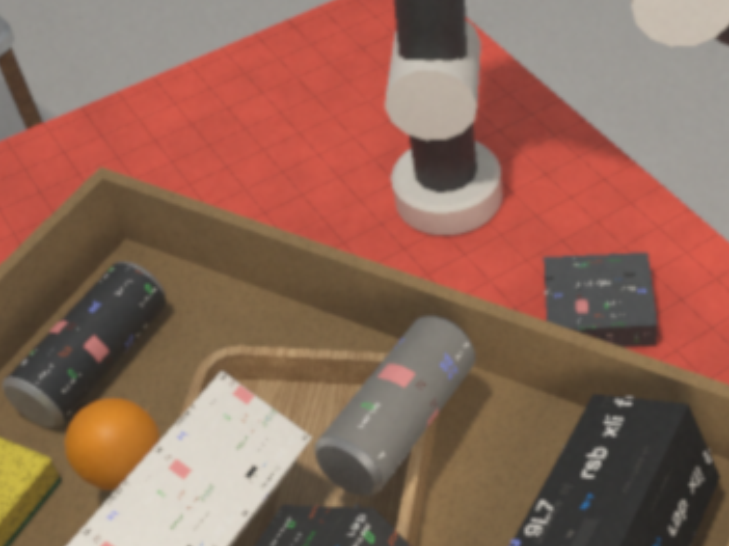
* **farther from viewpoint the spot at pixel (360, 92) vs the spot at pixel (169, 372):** The spot at pixel (360, 92)
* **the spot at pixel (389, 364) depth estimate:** 0.876 metres
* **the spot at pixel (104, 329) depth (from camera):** 0.993 metres
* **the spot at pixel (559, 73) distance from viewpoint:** 2.421 metres
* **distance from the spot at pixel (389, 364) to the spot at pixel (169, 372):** 0.219 metres
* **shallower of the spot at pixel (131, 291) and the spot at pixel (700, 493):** The spot at pixel (700, 493)
